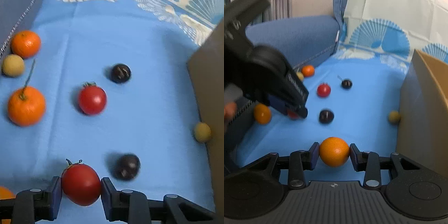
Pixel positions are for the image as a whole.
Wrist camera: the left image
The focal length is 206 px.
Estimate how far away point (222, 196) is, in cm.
21.9
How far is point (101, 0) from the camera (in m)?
0.350
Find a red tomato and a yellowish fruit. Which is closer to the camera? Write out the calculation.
Red tomato: pixel (81, 182), depth ≈ 14.1 cm
Yellowish fruit: pixel (202, 132), depth ≈ 25.1 cm
Compare the depths: 14.1 < 25.1
Closer to the camera: red tomato
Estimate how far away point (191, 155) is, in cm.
24.7
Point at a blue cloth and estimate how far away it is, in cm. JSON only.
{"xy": [115, 31], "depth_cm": 31.4}
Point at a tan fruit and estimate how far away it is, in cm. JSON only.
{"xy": [12, 65], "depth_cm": 22.1}
